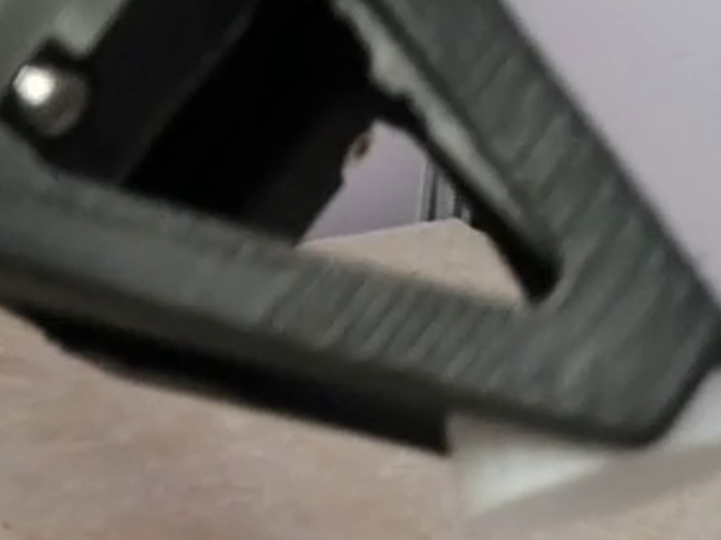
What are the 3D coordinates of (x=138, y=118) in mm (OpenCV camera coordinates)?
(-22, -15, 127)

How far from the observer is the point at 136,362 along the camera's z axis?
0.538ft

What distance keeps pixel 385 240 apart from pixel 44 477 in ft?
1.312

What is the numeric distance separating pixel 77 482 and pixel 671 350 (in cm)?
53.1

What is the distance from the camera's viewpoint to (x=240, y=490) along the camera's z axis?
0.611 metres

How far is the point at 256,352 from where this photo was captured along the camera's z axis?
11.7cm

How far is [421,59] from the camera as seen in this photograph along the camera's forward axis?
0.117 metres

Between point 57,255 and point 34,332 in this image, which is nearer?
point 57,255

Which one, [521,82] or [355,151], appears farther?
[355,151]

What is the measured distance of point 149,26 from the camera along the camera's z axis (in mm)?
121

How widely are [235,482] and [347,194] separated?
42.8 centimetres

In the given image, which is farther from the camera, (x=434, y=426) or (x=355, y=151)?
(x=355, y=151)

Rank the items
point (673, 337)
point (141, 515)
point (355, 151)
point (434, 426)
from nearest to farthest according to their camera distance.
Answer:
point (673, 337)
point (434, 426)
point (355, 151)
point (141, 515)

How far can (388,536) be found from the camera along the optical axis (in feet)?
1.922

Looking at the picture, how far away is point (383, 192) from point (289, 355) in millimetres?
916

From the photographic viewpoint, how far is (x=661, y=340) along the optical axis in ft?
0.361

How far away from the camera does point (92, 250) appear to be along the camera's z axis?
0.112m

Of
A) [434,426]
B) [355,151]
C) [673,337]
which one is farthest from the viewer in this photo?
[355,151]

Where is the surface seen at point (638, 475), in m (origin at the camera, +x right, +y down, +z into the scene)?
(0.026, 0.018, 0.117)

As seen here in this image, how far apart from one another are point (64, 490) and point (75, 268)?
1.673 feet

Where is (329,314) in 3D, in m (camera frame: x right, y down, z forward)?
(-0.003, 0.004, 0.112)

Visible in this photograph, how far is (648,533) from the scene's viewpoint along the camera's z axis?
0.606 meters
